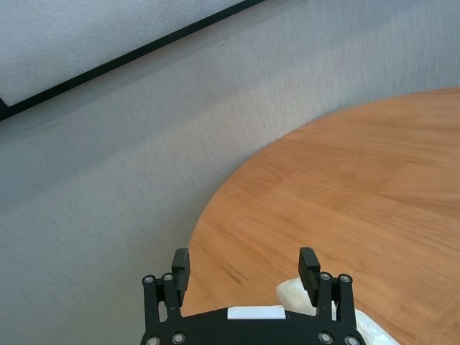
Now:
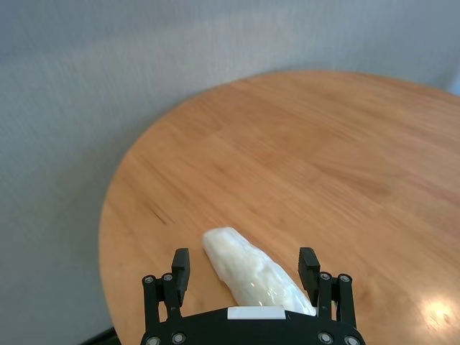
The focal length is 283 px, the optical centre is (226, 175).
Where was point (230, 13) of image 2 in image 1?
[269, 76]
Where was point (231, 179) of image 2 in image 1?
[300, 227]
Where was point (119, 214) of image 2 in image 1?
[197, 279]
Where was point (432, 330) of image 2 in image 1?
out of view
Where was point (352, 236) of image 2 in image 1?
[455, 270]
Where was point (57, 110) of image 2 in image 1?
[139, 193]
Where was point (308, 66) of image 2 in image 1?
[360, 101]
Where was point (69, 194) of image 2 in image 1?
[157, 267]
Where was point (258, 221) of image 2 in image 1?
[335, 267]
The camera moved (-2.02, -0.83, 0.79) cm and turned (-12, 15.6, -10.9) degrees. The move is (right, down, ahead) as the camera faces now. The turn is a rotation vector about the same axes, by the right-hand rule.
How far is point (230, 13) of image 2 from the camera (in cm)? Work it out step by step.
In image 1: (269, 76)
Lens distortion: small
Without the rotation = (269, 76) rotated by (12, -15.6, 10.9) degrees = (218, 9)
Disparity in x = 218 − 230 = -12 px
Pixels from centre = 218 − 226 = -8 px
Depth = (focal length × move right − pixels from centre × move ahead) ÷ disparity = (283 × (-2.02) − (-8) × 0.79) ÷ (-12) = (-571.66 − (-6.32)) ÷ (-12) = -565.34 ÷ (-12) = 47.1 cm
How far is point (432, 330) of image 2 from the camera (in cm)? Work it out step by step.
In image 1: out of view, so can't triangulate
Estimated depth ≈ 22.8 cm
